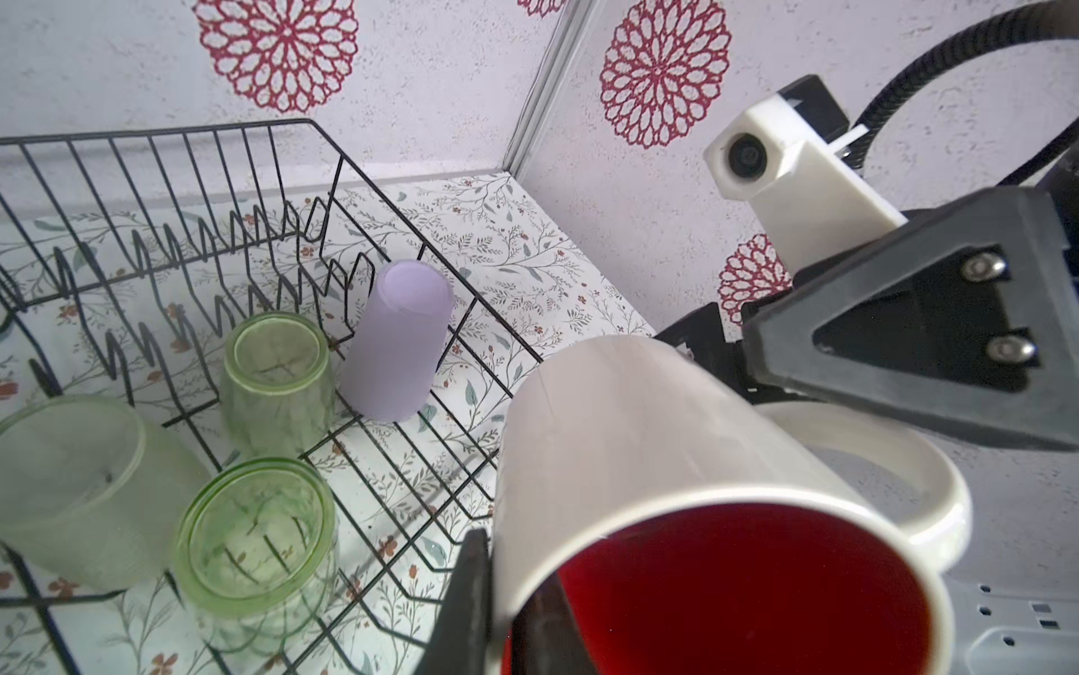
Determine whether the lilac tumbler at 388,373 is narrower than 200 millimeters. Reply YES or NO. YES
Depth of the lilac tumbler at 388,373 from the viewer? About 31.0 centimeters
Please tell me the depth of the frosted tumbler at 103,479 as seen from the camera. About 17.2 centimeters
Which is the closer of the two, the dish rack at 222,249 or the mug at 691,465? The mug
